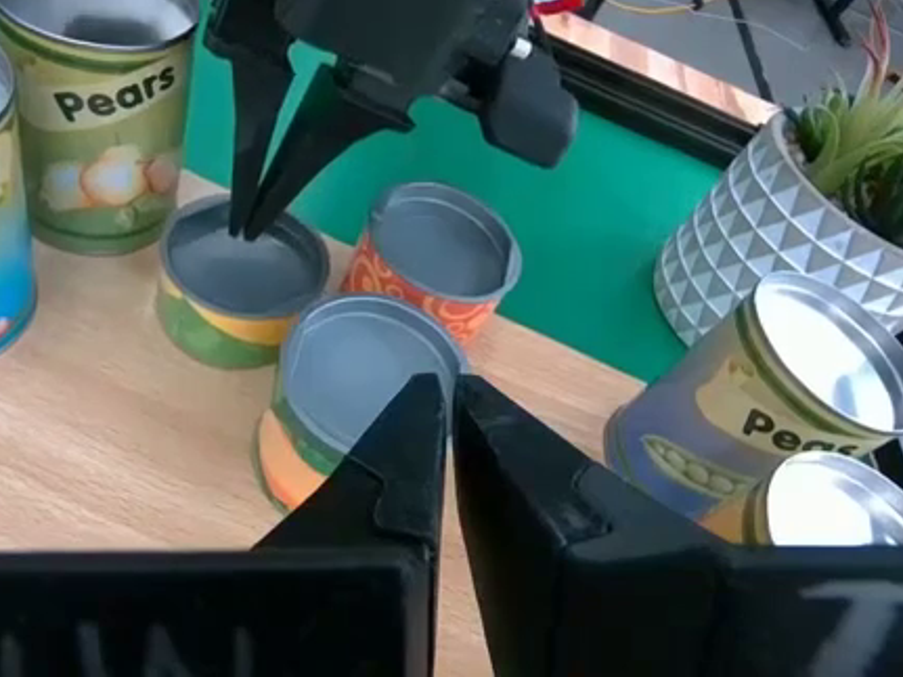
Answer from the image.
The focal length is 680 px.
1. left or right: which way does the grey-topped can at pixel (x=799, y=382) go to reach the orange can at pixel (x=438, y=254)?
Left.
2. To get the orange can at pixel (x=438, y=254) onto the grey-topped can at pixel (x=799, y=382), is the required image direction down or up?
Down.
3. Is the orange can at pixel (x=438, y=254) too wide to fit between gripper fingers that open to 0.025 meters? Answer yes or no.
Yes.
